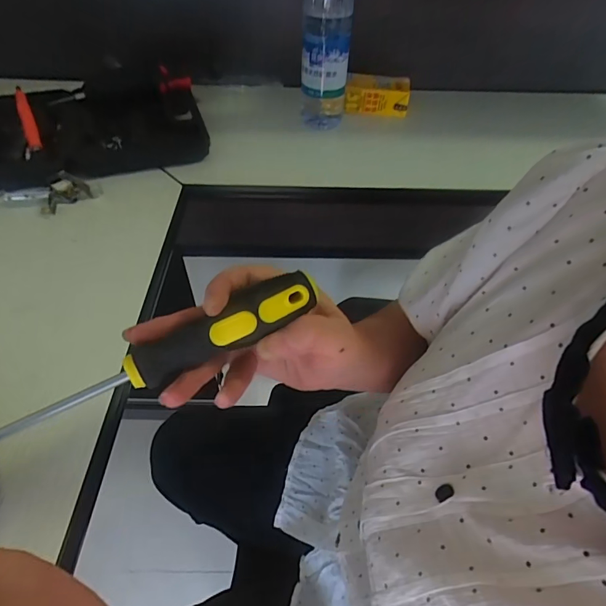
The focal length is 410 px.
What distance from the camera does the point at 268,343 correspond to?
21.3cm

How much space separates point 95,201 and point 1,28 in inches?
18.16

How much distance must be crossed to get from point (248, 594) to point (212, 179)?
50.4cm

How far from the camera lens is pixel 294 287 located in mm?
217

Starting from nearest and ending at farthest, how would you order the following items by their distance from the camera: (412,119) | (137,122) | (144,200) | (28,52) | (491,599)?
(491,599) < (144,200) < (137,122) < (412,119) < (28,52)

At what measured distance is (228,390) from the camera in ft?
0.700

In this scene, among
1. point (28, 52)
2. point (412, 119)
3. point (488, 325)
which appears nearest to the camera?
point (488, 325)

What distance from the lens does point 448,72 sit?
2.112ft

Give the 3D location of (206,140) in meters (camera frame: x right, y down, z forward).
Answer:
(-0.124, -0.208, 0.521)

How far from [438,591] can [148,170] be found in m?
0.509

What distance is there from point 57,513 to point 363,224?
1.497ft

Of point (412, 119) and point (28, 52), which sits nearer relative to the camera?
point (412, 119)

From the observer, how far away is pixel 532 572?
0.578ft

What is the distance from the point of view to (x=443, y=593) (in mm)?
193

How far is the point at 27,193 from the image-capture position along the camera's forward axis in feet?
1.515

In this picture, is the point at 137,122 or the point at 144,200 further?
the point at 137,122

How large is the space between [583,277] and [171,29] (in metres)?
0.686

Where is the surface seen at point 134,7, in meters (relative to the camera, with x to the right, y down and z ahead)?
(-0.253, -0.443, 0.610)

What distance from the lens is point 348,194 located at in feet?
1.667

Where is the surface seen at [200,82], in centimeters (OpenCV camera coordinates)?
(-16.7, -35.9, 66.3)

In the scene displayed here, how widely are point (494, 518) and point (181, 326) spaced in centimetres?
18.8

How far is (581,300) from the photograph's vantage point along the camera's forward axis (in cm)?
20.7

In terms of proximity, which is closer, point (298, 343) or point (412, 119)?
point (298, 343)
